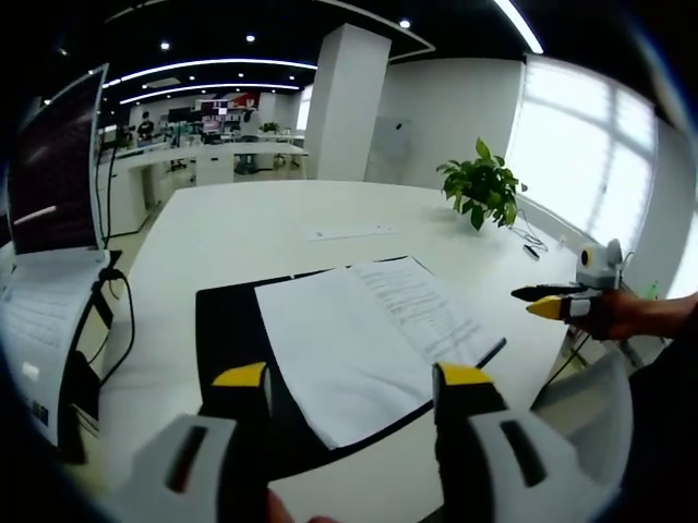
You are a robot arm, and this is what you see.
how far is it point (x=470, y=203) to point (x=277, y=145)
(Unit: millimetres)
2578 millimetres

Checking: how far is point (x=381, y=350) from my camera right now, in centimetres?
31.0 centimetres

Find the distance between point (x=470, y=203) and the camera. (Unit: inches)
32.3 inches

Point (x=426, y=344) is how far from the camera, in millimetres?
325 millimetres

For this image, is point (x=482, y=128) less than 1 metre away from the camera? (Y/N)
N

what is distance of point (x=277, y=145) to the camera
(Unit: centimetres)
256.9 centimetres

